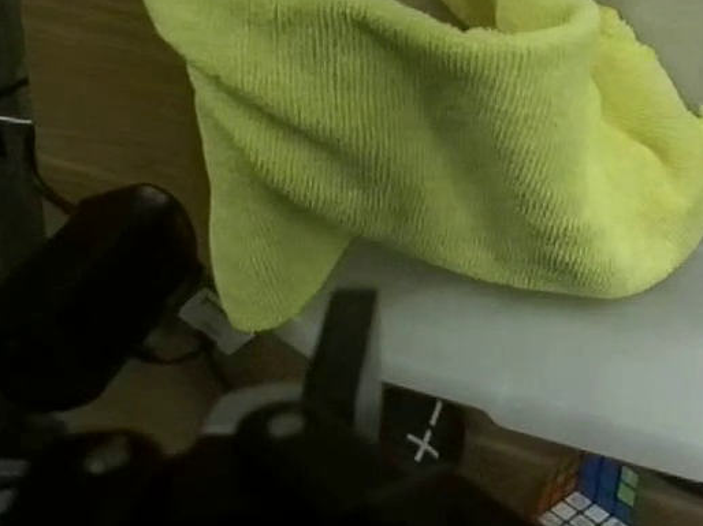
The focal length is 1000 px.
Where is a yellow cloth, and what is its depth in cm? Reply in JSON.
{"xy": [458, 156], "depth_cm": 28.8}
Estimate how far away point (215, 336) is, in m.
0.839
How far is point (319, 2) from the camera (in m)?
0.250
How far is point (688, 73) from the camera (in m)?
0.369
